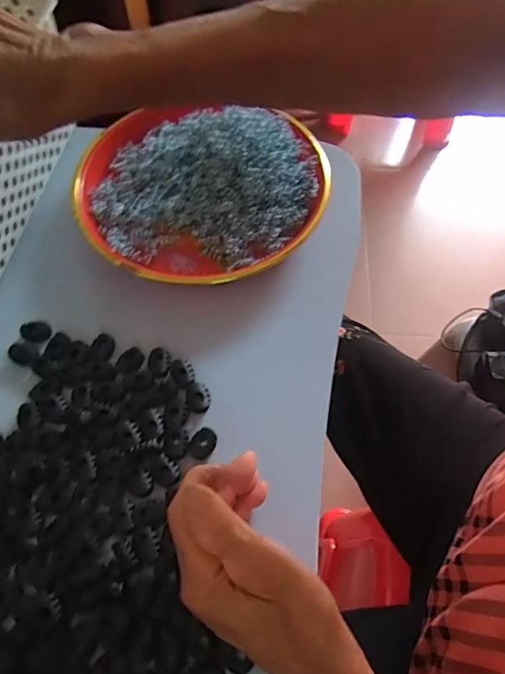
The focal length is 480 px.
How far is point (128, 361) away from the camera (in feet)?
1.184

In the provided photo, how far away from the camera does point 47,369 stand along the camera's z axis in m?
0.358

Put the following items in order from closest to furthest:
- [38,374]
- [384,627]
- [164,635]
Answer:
1. [164,635]
2. [38,374]
3. [384,627]

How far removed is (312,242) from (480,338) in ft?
1.697

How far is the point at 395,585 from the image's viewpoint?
485 millimetres

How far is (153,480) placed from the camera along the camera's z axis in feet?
1.040

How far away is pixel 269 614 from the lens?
0.724ft

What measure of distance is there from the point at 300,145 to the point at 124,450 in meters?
0.306

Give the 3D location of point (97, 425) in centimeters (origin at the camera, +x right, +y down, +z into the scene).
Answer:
(-10.8, 6.2, 33.4)

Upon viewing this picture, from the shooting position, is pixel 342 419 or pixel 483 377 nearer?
pixel 342 419

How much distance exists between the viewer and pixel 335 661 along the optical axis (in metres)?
0.221

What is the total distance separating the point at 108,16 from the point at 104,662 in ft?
5.107

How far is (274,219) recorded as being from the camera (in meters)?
0.414

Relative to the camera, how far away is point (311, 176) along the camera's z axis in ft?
1.393

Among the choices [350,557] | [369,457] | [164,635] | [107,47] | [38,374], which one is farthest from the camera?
[350,557]

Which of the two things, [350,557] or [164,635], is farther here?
[350,557]

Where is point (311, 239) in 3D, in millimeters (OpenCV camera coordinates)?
(49, -81, 399)

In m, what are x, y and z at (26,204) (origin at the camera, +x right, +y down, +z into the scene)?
(-0.198, -0.116, 0.421)

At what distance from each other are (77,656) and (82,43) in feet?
1.087

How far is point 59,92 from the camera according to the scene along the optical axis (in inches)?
9.44

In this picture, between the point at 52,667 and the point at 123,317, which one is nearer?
the point at 52,667

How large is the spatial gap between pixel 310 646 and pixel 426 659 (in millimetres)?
176

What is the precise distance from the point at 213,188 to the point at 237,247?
2.35 inches
